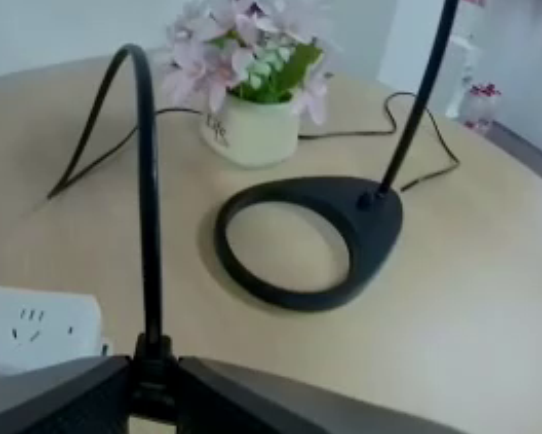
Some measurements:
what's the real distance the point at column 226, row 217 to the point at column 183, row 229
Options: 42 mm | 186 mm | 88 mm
42 mm
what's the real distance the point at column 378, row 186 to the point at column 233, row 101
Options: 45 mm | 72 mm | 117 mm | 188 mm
188 mm
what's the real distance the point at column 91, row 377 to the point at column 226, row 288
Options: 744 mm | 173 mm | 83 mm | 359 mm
173 mm
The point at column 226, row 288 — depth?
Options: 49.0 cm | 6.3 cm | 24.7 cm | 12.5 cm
24.7 cm
